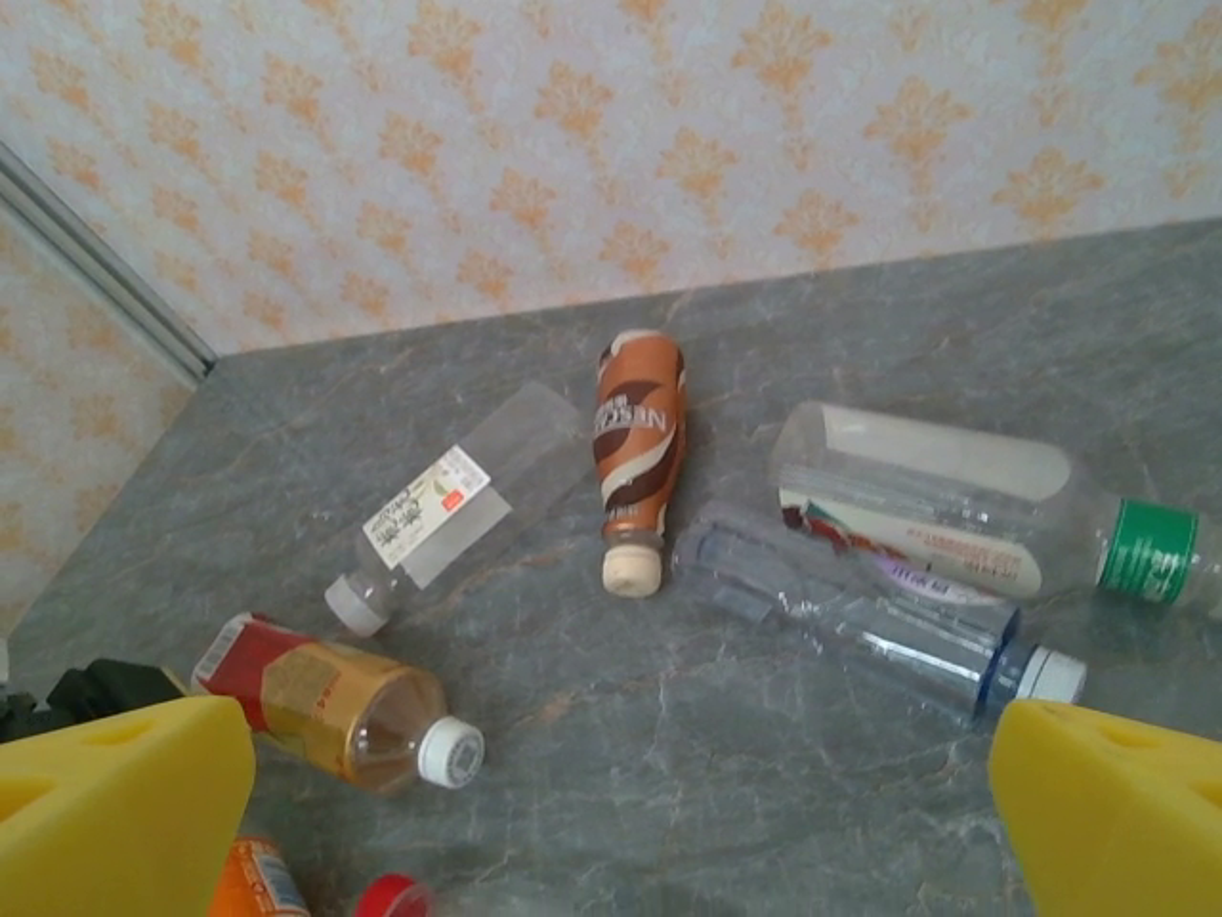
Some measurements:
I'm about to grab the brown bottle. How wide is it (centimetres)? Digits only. 5
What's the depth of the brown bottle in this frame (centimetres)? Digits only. 43
